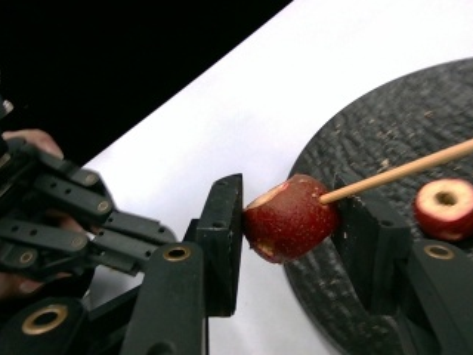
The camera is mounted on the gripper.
Edge to edge, how wide is the larger red fruit chunk near [288, 221] in cm? 2.4 centimeters
How much distance separates the camera from the small red fruit near [448, 206] in cm? 15.5 centimeters
